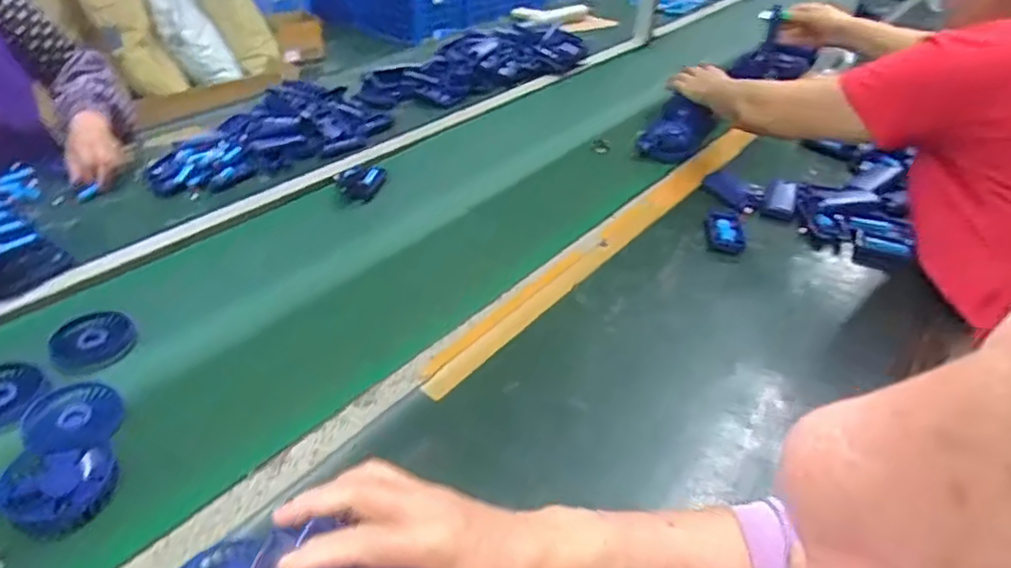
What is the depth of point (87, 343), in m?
0.712
